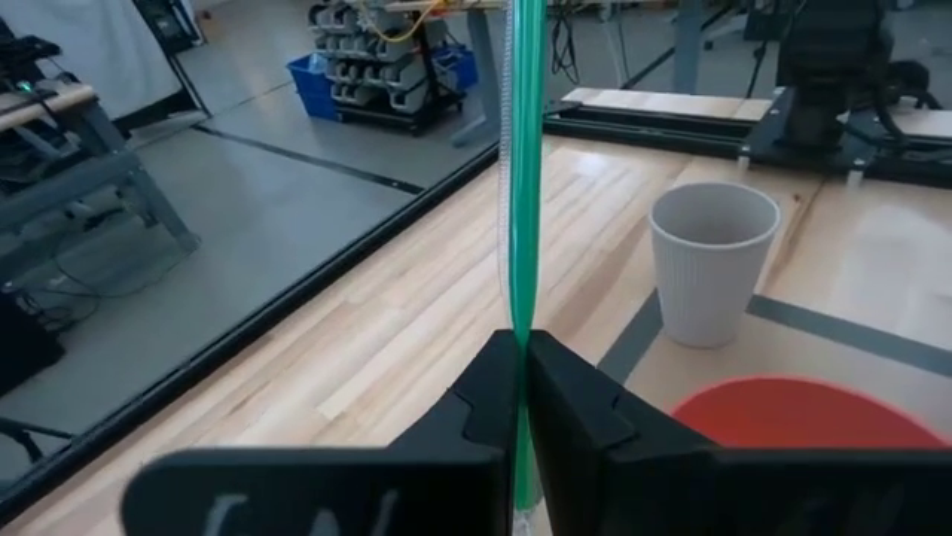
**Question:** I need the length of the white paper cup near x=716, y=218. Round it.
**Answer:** 12 centimetres

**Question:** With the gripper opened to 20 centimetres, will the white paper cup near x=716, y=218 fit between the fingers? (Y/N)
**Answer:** Y

